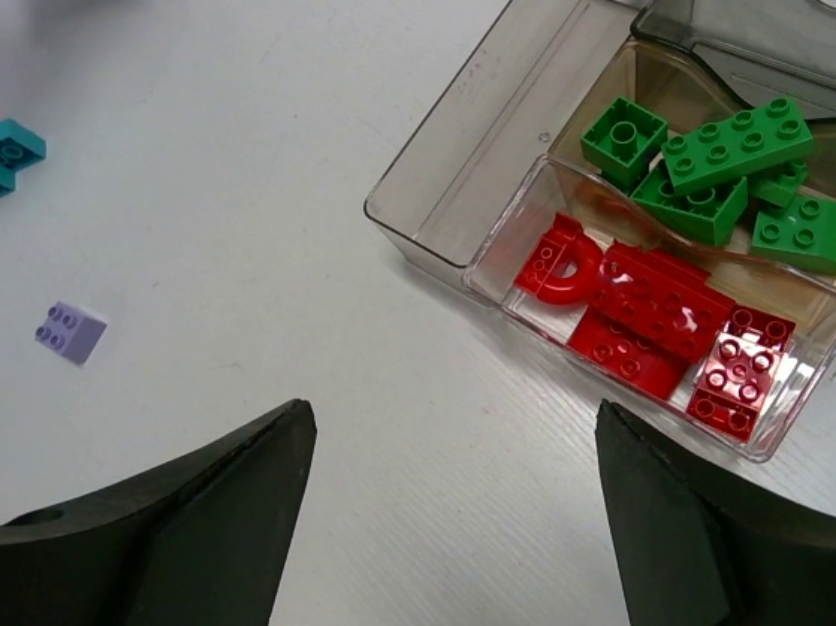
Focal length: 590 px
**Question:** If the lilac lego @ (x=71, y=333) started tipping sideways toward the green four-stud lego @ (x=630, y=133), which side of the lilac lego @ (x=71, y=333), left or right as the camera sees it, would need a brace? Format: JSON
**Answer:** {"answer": "right"}

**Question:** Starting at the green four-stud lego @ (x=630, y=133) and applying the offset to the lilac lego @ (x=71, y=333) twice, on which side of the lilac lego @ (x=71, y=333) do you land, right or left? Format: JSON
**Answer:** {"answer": "left"}

